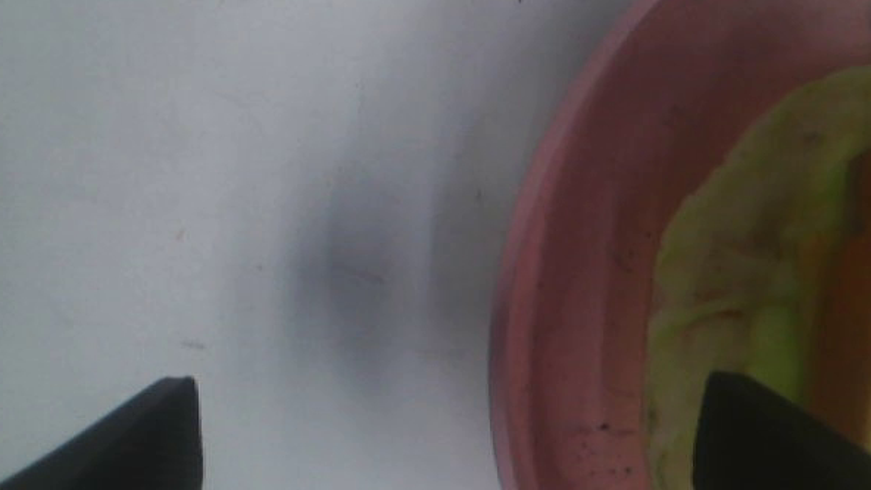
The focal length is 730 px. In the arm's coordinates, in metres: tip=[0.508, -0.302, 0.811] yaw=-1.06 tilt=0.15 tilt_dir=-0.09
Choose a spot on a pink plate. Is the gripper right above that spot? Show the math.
Pink plate: at (781, 0)
Where the gripper would land: (424, 312)
Error right in the picture ≈ 0.077 m
Error up in the picture ≈ 0.072 m
Picture right, in the arm's axes = (cos(yaw), sin(yaw)) = (cos(-1.06), sin(-1.06)) = (0.489, -0.872)
Picture up, in the arm's axes = (-sin(yaw), cos(yaw)) = (0.872, 0.489)
Move = error right × picture right + error up × picture up = 0.077 × (0.489, -0.872) + 0.072 × (0.872, 0.489) = (0.100, -0.032) m
Target = tip + move = (0.508, -0.302) + (0.100, -0.032) = (0.608, -0.334) m
Distance to move = √(0.100² + (-0.032)²) = 0.105 m
Lined up (within 0.02 m)? 0.105 ≥ 0.02, so no
